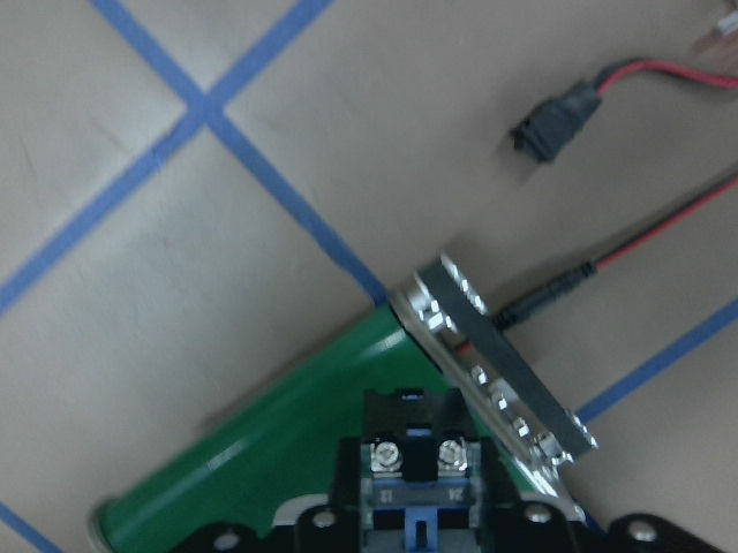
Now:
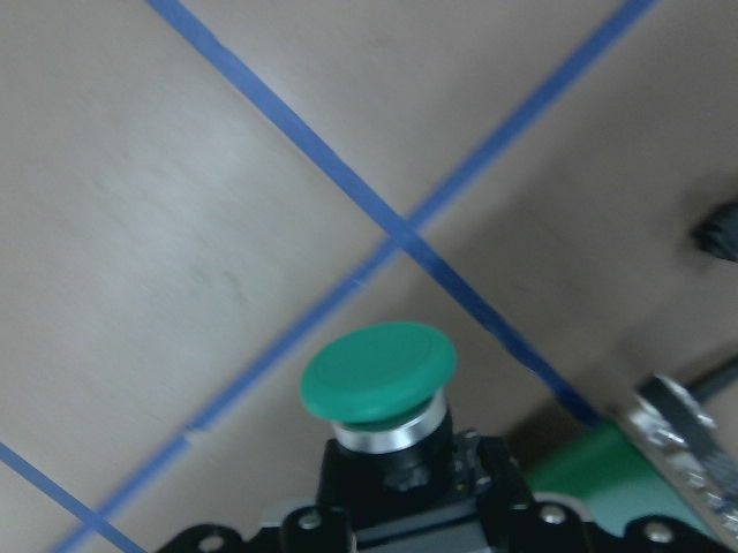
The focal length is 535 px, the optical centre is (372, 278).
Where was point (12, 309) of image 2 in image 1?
out of view
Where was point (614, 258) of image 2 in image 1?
[432, 155]
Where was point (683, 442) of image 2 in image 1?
[459, 329]
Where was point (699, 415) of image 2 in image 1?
[472, 296]
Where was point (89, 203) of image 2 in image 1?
out of view
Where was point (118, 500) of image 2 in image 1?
out of view
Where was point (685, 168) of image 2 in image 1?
[505, 60]
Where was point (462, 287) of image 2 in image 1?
[273, 176]
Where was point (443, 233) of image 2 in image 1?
[251, 113]
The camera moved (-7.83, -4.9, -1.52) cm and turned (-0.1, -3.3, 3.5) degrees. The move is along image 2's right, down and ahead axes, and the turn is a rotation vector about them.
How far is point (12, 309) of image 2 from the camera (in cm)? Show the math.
Same point in image 1: out of view, so can't triangulate
Depth ≈ 26.9 cm
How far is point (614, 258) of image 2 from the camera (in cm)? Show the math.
Same point in image 1: (432, 155)
Lens distortion: small
Without the rotation = (432, 155) rotated by (0.1, 3.3, -3.5) degrees = (456, 149)
Disparity in x = 456 − 614 = -158 px
Pixels from centre = 456 − 372 = 84 px
Depth = (focal length × move right − pixels from centre × move ahead) ÷ disparity = (535 × (-7.83) − 84 × (-1.52)) ÷ (-158) = (-4189.05 − (-127.68)) ÷ (-158) = -4061.37 ÷ (-158) = 25.7 cm
